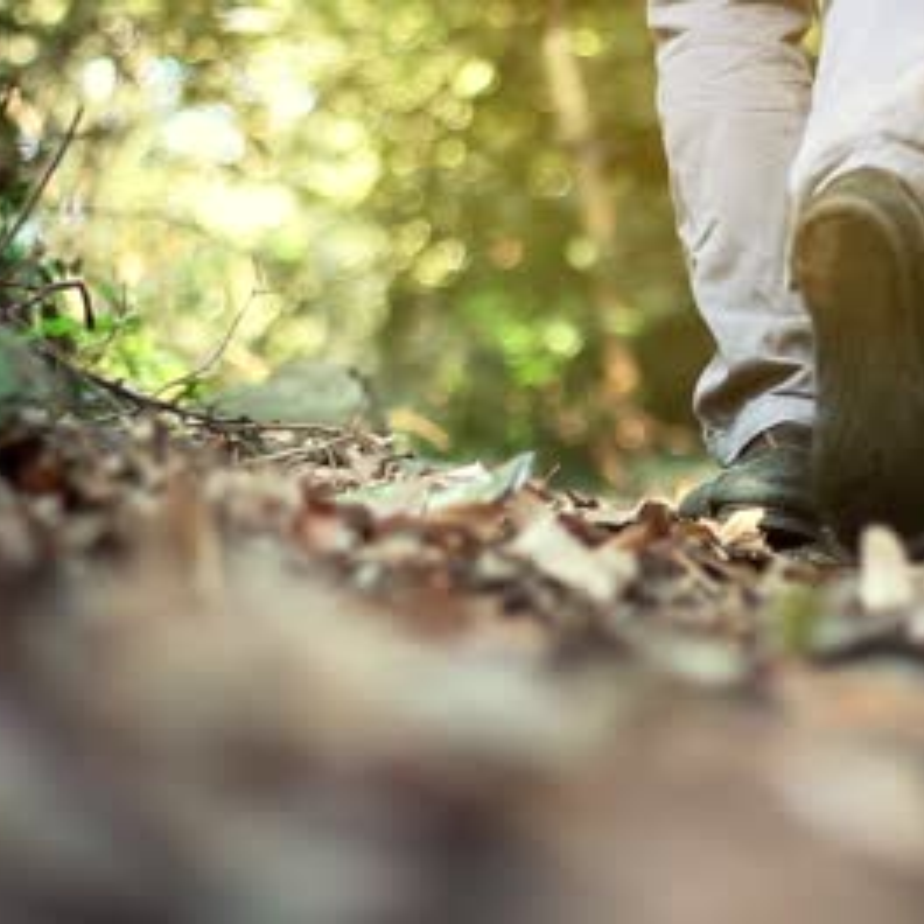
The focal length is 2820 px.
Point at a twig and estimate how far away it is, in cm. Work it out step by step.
Position in the image: (183, 411)
Endpoints: (40, 351), (358, 432)
Size in pixels = √((358 − 40)² + (432 − 351)²) = 328 px
Real size ≈ 24.5 cm
Distance = focal length × real size ÷ size in pixels = 2820 × 24.5 ÷ 328 = 210.6 cm
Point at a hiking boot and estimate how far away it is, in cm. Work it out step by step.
Position in the image: (883, 362)
Endpoints: (862, 173), (915, 551)
Size in pixels = √((915 − 862)² + (551 − 173)²) = 382 px
Real size ≈ 26.7 cm
Distance = focal length × real size ÷ size in pixels = 2820 × 26.7 ÷ 382 = 197.1 cm
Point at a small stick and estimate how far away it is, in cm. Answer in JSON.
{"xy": [33, 194], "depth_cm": 205.3}
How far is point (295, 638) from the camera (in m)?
1.230
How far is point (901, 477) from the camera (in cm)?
198.2
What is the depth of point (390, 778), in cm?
119.3
